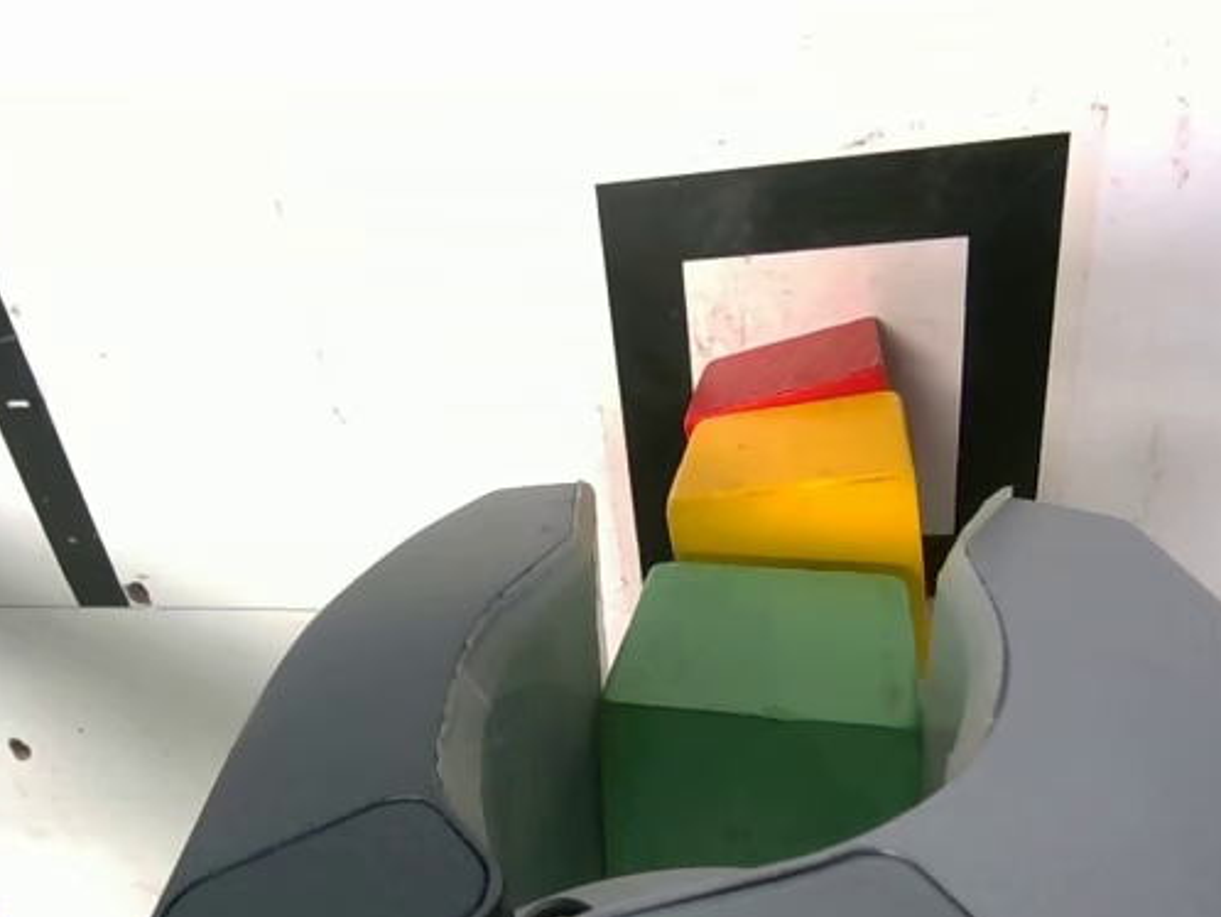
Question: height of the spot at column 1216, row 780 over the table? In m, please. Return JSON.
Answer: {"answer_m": 0.166}

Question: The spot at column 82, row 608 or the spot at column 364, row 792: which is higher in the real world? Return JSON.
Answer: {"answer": "spot at column 364, row 792"}

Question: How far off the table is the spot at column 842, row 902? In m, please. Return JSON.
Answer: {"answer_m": 0.181}

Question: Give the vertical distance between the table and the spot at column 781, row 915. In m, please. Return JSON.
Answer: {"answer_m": 0.182}

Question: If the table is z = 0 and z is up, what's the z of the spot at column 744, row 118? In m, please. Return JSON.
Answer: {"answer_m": 0.000}

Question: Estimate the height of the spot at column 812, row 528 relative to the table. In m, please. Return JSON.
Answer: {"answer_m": 0.082}

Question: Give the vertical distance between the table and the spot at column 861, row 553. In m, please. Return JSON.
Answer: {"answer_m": 0.083}

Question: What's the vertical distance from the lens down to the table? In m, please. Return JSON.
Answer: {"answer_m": 0.225}

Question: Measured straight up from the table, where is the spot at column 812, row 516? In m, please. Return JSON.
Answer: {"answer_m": 0.082}

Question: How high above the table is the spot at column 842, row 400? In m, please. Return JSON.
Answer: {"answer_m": 0.044}

